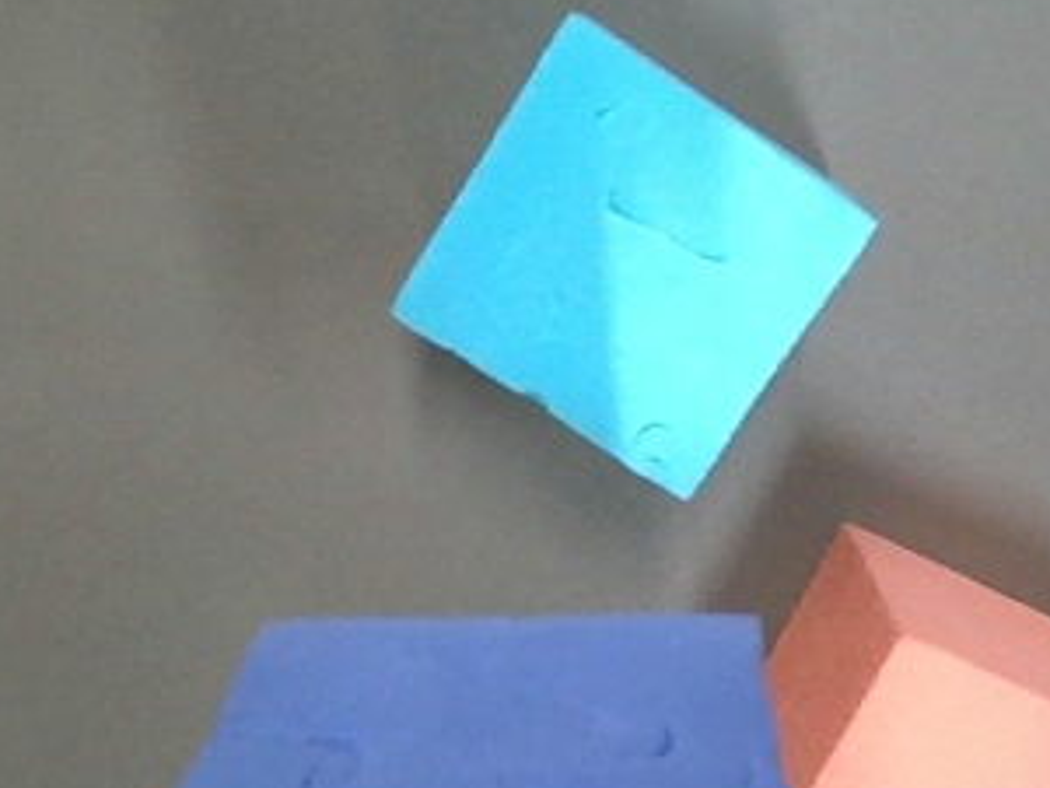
<question>Suppose someone mistakenly exchanged the positions of the blue block located at [631, 260] and the orange-red block located at [981, 772]. Would the blue block located at [631, 260] end up on the right or left of the orange-red block located at [981, 772] from this camera's view? Answer in JSON.</question>
<answer>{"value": "right"}</answer>
<question>Which of the two gets the larger horizontal pixel coordinate, the blue block located at [631, 260] or the orange-red block located at [981, 772]? Answer in JSON.</question>
<answer>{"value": "the orange-red block"}</answer>
<question>If the photo is revealed on screen with an upward wipe, which of the orange-red block located at [981, 772] or the blue block located at [631, 260] shows up first? Answer in JSON.</question>
<answer>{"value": "the orange-red block"}</answer>
